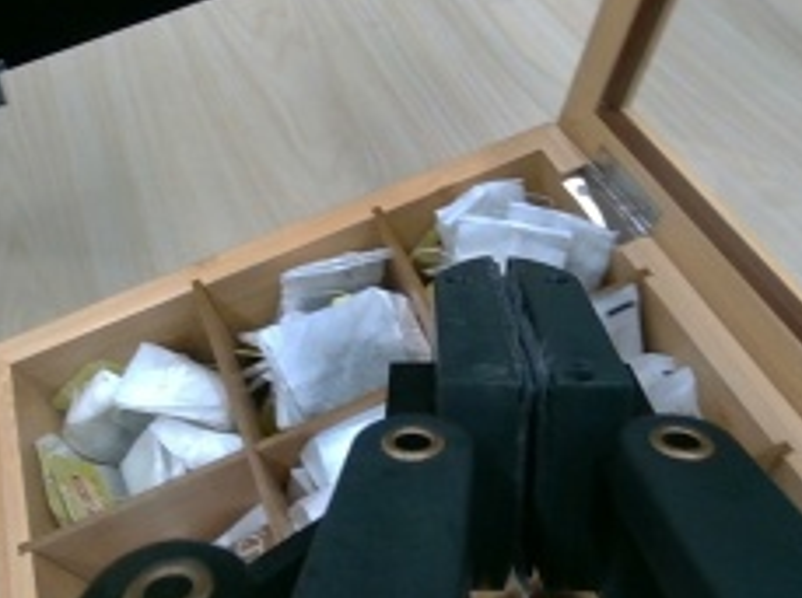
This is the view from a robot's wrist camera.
Taking x to grow rightward, would the offset dx = x_object - x_centre for the hinge at (607,190) be negative or positive?
positive
A hand reaching in from which edge of the photo is less likely to knock the white tea bag at (169,382), left or right?
right
